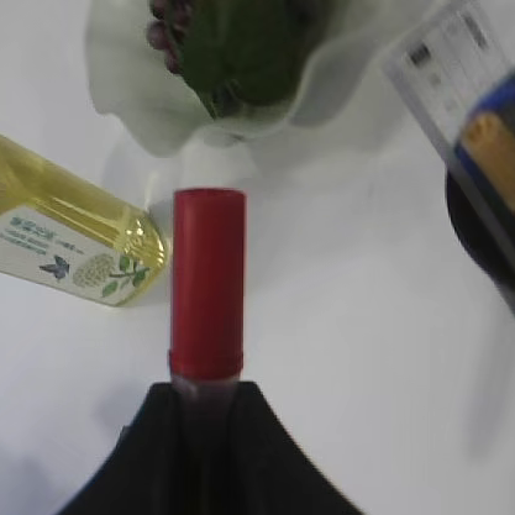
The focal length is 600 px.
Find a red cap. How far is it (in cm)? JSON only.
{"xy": [208, 215], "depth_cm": 9.8}
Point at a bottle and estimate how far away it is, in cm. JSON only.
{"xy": [8, 210], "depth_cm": 30.3}
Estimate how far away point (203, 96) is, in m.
0.381
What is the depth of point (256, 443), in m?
0.092
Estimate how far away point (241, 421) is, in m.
0.100
